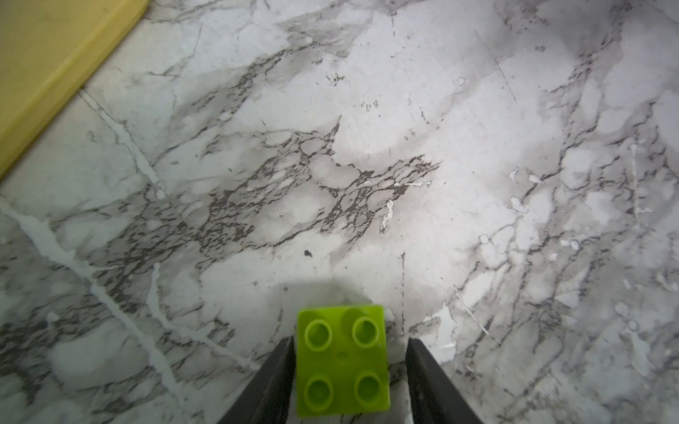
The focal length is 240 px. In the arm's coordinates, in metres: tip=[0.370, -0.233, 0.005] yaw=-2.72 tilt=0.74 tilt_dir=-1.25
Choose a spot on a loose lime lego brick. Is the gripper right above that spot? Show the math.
Loose lime lego brick: at (343, 362)
Going straight down, the gripper lands at: (347, 350)
Offset right in the image ≈ -0.003 m
Offset up in the image ≈ 0.001 m
Image right, in the arm's axes = (cos(yaw), sin(yaw)) = (cos(-2.72), sin(-2.72)) = (-0.912, -0.409)
Image up, in the arm's axes = (-sin(yaw), cos(yaw)) = (0.409, -0.912)
Move = offset right · image right + offset up · image up = -0.003 · (-0.912, -0.409) + 0.001 · (0.409, -0.912) = (0.003, 0.000) m
Target = tip + move = (0.370, -0.233) + (0.003, 0.000) = (0.373, -0.233) m
Distance to move = √(0.003² + 0.000²) = 0.003 m
Lined up (within 0.02 m)? 0.003 < 0.02, so yes
